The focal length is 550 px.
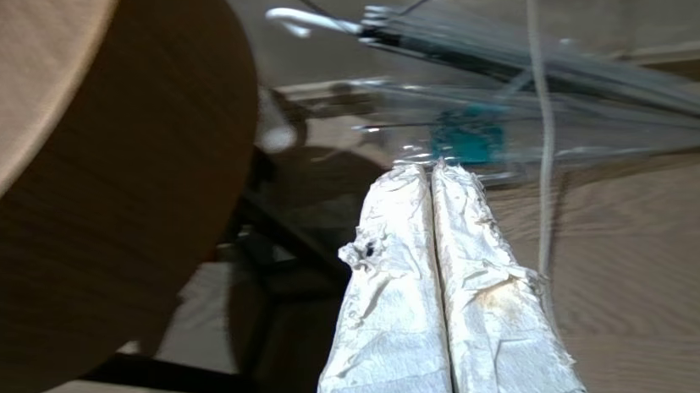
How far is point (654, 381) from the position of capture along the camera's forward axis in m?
0.643

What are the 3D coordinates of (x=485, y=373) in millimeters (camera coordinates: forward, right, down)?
(74, 19, 24)

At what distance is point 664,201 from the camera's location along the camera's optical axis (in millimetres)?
712

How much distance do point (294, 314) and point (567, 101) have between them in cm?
48.2

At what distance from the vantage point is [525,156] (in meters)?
0.725

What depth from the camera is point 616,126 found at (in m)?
0.701

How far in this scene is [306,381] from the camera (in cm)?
78.0

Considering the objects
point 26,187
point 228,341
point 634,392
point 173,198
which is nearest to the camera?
point 26,187

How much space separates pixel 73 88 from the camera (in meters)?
0.254

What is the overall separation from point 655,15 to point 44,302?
2.424ft

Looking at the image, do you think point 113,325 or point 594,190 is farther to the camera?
point 594,190

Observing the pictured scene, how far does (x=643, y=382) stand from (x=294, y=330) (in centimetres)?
47.4

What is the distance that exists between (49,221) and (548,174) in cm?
63.1

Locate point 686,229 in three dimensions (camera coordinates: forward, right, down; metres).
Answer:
(0.691, 0.443, 0.044)

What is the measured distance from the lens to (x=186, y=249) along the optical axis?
35.7cm

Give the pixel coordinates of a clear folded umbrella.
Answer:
[557, 77]

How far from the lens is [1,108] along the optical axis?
10.62 inches

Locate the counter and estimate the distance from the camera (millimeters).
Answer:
[91, 204], 283 millimeters

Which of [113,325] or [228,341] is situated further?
[228,341]
